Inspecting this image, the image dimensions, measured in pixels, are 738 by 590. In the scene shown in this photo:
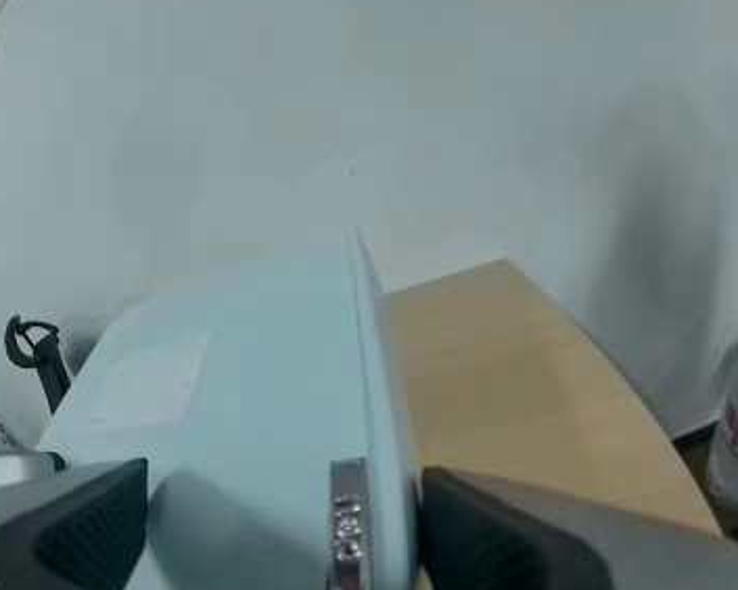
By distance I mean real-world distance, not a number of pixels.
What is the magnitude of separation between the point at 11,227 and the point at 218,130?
0.999m

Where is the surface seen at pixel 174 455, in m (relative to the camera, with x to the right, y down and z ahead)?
(-0.067, 0.059, 0.091)

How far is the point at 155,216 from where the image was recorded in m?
0.641

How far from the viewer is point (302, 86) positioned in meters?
0.529

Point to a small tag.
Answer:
(348, 547)

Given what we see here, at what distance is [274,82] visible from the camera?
1.726ft

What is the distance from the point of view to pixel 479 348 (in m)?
0.414

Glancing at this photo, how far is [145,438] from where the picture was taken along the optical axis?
0.317 feet

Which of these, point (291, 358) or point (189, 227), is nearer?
point (291, 358)

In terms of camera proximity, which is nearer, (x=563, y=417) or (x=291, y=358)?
(x=291, y=358)

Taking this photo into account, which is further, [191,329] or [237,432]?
[191,329]

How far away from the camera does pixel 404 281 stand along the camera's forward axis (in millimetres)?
661

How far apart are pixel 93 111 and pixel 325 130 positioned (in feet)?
2.035

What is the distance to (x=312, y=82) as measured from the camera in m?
0.525

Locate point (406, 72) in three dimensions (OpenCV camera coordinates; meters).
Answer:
(0.085, -0.390, 0.512)

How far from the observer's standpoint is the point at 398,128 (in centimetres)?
55.0

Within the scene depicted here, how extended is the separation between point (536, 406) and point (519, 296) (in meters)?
0.225

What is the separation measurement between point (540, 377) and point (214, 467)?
33.9 cm
